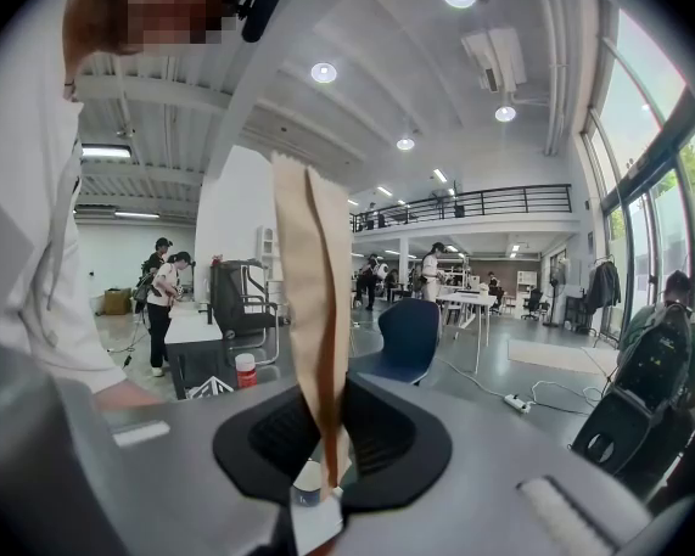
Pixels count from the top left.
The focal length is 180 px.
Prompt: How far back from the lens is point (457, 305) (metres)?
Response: 3.35 m

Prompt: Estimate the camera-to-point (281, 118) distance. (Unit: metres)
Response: 4.38 m

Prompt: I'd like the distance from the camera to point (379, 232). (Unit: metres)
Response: 6.76 m

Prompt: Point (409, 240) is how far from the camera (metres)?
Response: 6.45 m

